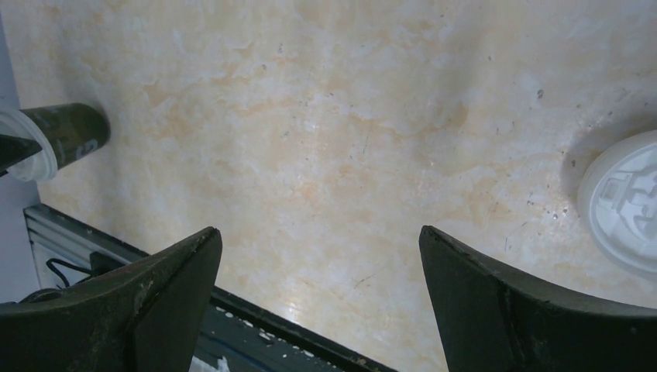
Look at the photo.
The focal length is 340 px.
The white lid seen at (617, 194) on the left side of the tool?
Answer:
no
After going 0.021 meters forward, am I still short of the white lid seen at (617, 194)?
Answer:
yes
